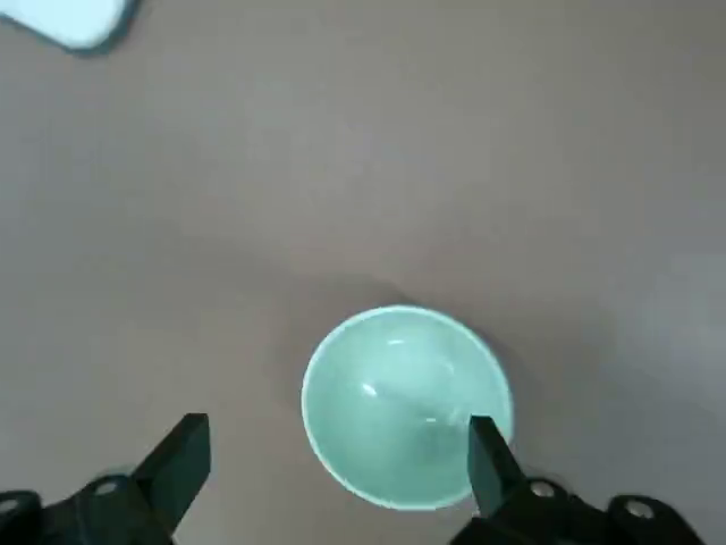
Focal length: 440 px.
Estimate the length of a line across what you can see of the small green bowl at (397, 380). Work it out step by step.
True size ≈ 12.3 cm
Opposite edges: (344, 486), (463, 326)
Size in pixels = √((463 − 344)² + (486 − 326)²) = 199 px
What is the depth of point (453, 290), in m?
0.303
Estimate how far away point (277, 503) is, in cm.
33.7
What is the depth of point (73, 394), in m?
0.363
